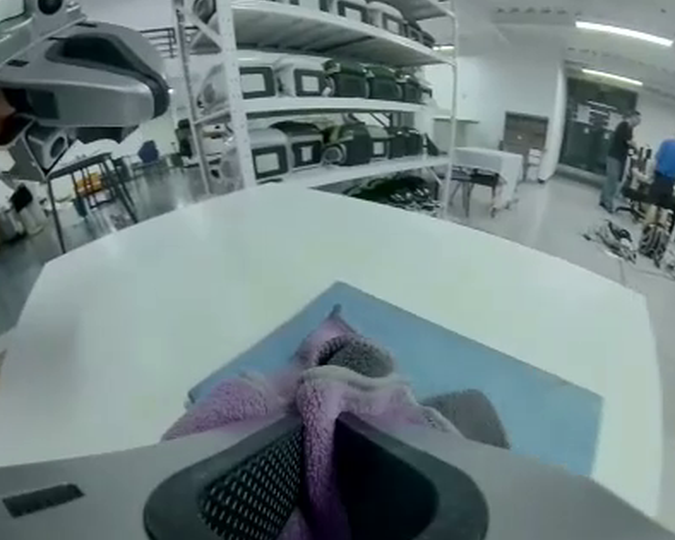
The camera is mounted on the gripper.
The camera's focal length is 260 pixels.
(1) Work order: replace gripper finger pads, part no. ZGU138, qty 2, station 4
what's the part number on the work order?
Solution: ZGU138
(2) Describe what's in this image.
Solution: A gripper holds a purple cloth over a blue mat on a white table, with shelves of similar-looking equipment and a couple of people in the workspace behind.
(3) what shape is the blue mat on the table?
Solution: It's a flat rectangle.
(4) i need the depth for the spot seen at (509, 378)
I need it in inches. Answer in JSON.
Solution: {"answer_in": 5.5}
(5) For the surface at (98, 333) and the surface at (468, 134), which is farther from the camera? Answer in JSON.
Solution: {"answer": "surface at (468, 134)"}
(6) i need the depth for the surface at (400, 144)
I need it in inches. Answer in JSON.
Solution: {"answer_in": 79.6}
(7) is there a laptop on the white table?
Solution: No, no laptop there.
